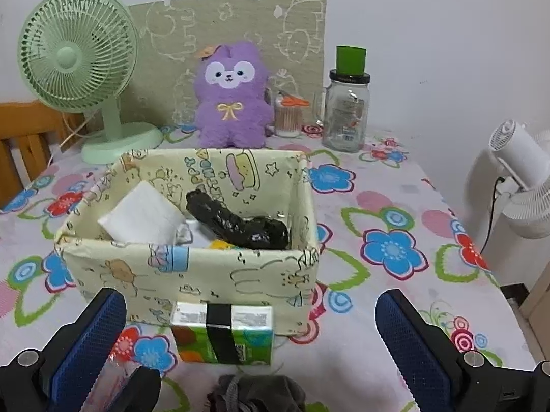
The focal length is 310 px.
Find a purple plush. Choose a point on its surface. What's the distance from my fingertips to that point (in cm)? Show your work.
Where the fingertips would meet: pixel (252, 290), depth ≈ 12.9 cm
Purple plush: pixel (232, 95), depth ≈ 52.2 cm
Forward = object depth - fingertip depth = 52.2 - 12.9 = 39.3 cm
Right of the fingertips ≈ -3.1 cm
Down from the fingertips ≈ -22.5 cm
Distance = √(forward² + right² + down²) = √(39.3² + (-3.1)² + (-22.5)²) = 45.4 cm
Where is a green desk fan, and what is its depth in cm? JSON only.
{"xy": [85, 69], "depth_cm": 39.9}
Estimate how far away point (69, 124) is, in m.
0.637
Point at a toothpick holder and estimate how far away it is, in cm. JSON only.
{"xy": [288, 113], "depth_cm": 56.7}
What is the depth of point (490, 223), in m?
0.584
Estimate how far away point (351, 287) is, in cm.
28.5
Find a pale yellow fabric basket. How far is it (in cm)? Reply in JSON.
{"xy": [202, 267], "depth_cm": 19.7}
